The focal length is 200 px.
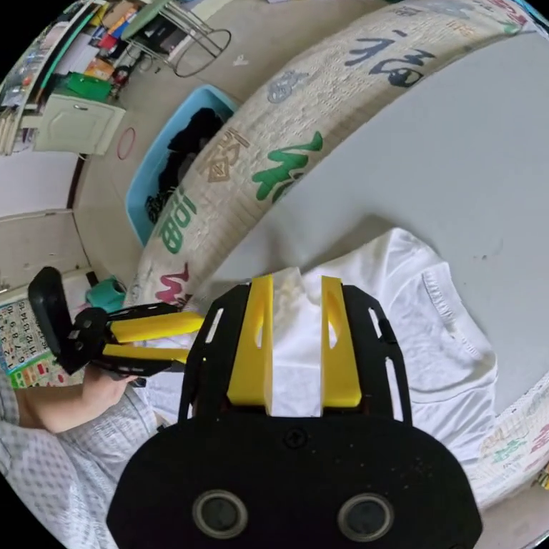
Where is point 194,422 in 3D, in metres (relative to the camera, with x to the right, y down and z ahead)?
(-0.025, 0.042, 0.048)

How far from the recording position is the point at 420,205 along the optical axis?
147 mm

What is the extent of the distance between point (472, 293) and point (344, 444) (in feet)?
0.66

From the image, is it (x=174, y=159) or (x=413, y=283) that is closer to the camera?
(x=413, y=283)

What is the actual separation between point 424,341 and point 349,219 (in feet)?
0.47

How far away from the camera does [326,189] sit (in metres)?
0.18

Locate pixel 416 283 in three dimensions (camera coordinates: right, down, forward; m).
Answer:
(0.130, 0.007, 0.157)

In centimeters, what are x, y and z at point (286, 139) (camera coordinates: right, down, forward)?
(1.0, -15.5, 20.3)

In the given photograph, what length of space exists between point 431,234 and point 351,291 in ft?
0.40

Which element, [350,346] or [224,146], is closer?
[350,346]

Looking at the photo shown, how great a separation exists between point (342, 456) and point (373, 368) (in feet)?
0.12

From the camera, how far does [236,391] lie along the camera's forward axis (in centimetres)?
6.1

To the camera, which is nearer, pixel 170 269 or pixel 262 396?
pixel 262 396

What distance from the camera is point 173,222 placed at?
28.7 cm

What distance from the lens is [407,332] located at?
0.17 meters

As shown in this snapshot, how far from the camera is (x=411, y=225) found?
15.4 cm

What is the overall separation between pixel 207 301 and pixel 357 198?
0.22 m

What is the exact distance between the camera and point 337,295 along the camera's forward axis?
98mm

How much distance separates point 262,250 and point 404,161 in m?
0.17

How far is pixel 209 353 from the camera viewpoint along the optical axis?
0.246ft

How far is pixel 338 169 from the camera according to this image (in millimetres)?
172

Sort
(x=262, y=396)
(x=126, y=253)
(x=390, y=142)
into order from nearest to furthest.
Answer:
(x=262, y=396)
(x=390, y=142)
(x=126, y=253)

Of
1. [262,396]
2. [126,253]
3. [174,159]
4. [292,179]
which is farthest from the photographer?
[126,253]
